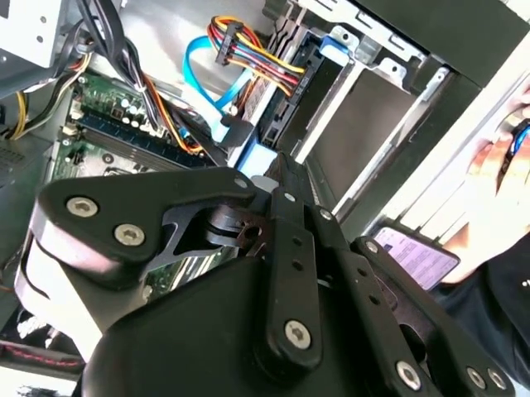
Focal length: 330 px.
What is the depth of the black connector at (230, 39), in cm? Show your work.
True span ≈ 2.3 cm
Edges: (221, 63), (237, 22)
Apparent span = √((237 − 221)² + (63 − 22)²) = 44 px
Depth = focal length × true span ÷ apparent span = 330 × 2.3 ÷ 44 = 17.2 cm
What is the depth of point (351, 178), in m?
0.271
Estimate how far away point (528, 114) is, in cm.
36.3
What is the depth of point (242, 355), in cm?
6.3
